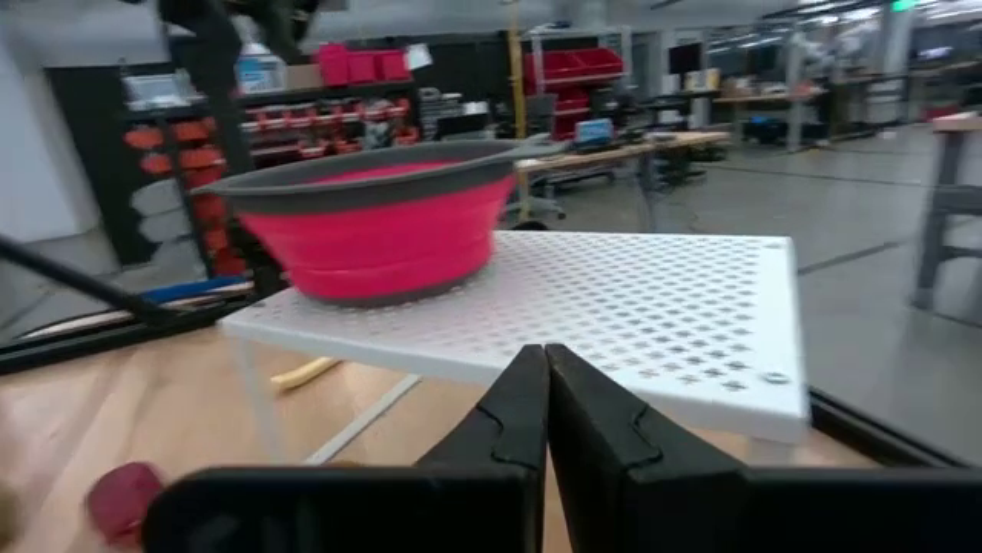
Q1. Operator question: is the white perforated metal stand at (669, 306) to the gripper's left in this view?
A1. no

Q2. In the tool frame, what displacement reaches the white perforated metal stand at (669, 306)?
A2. right by 8.2 cm / down by 5.0 cm / forward by 14.3 cm

